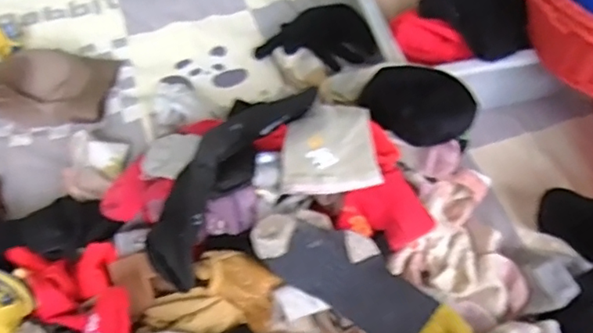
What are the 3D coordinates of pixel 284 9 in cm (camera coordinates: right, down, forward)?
(-1.8, -23.7, 84.6)

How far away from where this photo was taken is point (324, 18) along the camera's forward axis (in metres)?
0.780

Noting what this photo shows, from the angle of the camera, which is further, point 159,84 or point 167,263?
point 159,84

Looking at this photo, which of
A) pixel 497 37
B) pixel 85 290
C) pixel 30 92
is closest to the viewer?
pixel 85 290

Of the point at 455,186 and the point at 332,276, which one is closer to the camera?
the point at 332,276

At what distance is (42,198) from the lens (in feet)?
2.177

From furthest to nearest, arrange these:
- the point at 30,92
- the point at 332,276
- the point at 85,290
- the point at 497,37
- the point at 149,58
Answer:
the point at 149,58 > the point at 30,92 > the point at 497,37 > the point at 85,290 > the point at 332,276

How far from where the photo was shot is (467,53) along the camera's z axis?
62.3cm

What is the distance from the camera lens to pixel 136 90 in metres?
0.755

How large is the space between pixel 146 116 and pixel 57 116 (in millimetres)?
107

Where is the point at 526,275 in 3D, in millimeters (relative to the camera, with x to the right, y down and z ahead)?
(221, 105, 539)

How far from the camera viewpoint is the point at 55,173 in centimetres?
68.6

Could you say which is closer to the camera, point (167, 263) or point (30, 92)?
point (167, 263)

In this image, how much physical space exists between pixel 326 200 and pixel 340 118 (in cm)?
8.3

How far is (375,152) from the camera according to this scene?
1.761ft

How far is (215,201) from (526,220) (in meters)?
0.338

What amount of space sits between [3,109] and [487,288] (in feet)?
1.953

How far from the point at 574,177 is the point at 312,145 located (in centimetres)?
32.2

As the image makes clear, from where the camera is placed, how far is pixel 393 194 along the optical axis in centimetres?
53.9

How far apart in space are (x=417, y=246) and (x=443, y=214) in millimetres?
50

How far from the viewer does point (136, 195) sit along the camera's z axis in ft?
1.910

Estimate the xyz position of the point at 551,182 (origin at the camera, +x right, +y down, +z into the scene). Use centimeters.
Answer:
(28.9, 1.8, 63.6)

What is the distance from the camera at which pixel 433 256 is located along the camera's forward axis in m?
0.543
